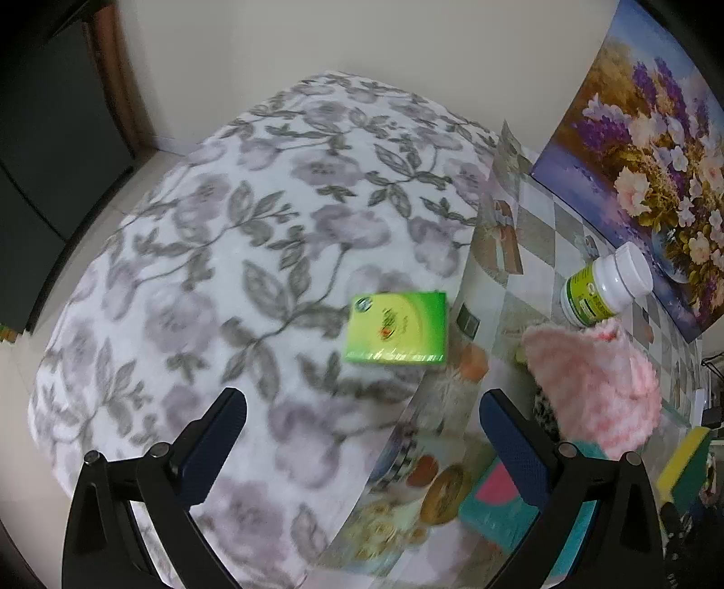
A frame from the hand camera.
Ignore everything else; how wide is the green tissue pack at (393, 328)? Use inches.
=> I'd estimate 2.5in.
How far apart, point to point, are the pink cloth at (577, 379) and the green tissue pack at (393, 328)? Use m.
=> Roughly 0.141m in a straight line.
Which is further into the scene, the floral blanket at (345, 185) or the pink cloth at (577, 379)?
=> The floral blanket is more distant.
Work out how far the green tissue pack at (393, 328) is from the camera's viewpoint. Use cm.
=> 16.8cm.
